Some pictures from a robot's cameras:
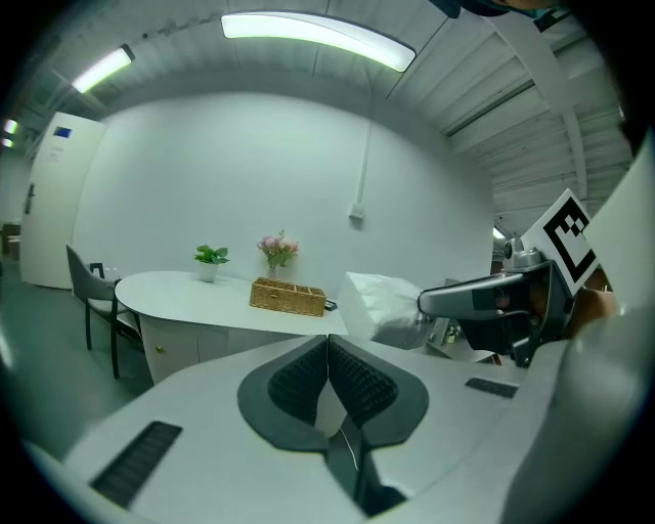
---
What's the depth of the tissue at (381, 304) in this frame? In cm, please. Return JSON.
{"answer_cm": 14.8}
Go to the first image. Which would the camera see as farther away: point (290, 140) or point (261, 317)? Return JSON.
{"answer": "point (290, 140)"}
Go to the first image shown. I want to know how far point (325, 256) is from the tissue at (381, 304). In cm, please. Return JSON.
{"answer_cm": 86.9}
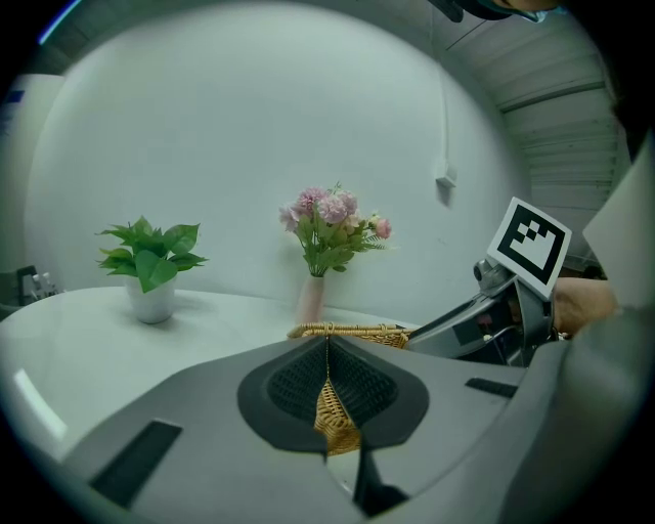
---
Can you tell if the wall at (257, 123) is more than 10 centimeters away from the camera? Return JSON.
{"answer": true}
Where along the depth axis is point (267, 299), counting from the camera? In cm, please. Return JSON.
{"answer_cm": 43.3}
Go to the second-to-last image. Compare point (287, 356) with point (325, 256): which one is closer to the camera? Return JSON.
{"answer": "point (287, 356)"}
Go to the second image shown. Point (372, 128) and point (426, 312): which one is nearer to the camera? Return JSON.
{"answer": "point (372, 128)"}
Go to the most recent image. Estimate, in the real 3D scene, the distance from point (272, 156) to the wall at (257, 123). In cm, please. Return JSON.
{"answer_cm": 12.1}
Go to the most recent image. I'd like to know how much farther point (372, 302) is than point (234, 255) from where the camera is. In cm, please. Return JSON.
{"answer_cm": 14.3}
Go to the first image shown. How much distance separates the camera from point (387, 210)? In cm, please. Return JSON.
{"answer_cm": 110.2}
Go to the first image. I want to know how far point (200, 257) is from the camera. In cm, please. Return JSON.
{"answer_cm": 63.8}
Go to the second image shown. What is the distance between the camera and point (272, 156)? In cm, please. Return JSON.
{"answer_cm": 36.2}
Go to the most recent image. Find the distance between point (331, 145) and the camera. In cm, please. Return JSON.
{"answer_cm": 39.2}
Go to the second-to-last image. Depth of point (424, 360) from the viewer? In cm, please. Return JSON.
{"answer_cm": 6.1}
